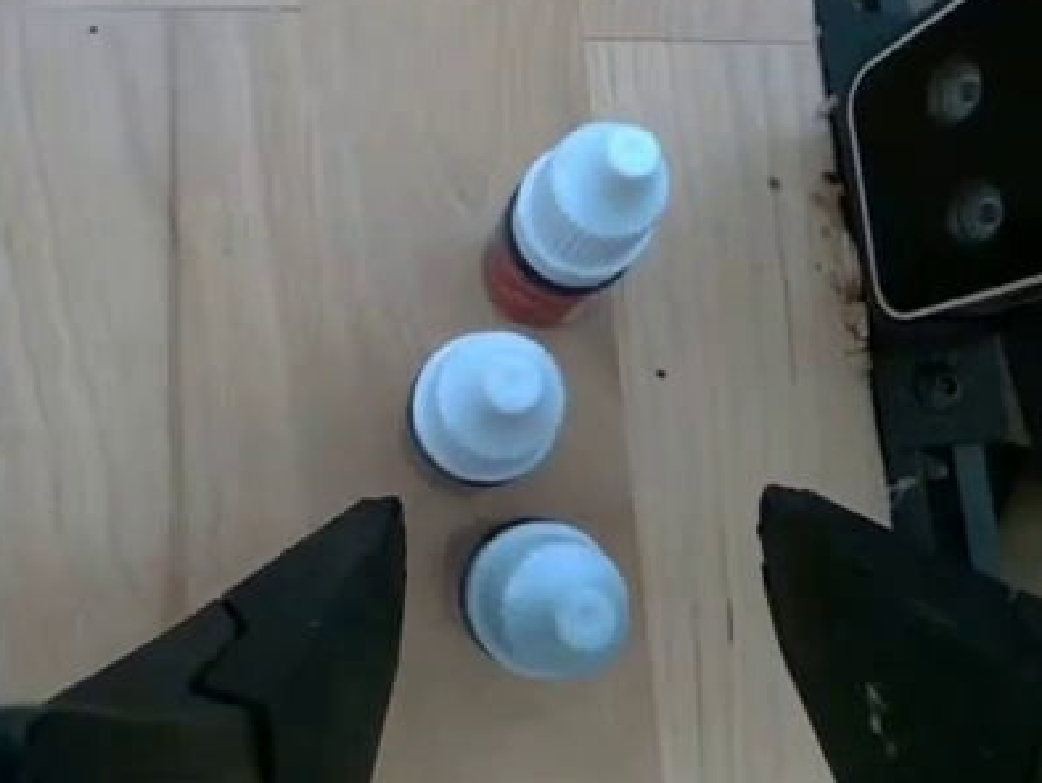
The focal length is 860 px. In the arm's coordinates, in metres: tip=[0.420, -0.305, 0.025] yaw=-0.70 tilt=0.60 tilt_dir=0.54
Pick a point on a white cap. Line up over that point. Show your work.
White cap: at (548, 609)
Going straight down, the gripper lands at: (532, 518)
Error right in the image: about -0.009 m
Error up in the image: about -0.011 m
Image right, in the arm's axes = (cos(yaw), sin(yaw)) = (cos(-0.70), sin(-0.70)) = (0.765, -0.644)
Image up, in the arm's axes = (-sin(yaw), cos(yaw)) = (0.644, 0.765)
Move = error right * image right + error up * image up = -0.009 * (0.765, -0.644) + (-0.011) * (0.644, 0.765) = (-0.014, -0.003) m
New position = tip + move = (0.420, -0.305) + (-0.014, -0.003) = (0.406, -0.308) m
Length of the move = sqrt((-0.014)^2 + (-0.003)^2) = 0.014 m
Lined up before moving (within 0.02 m)? 0.014 < 0.02, so yes
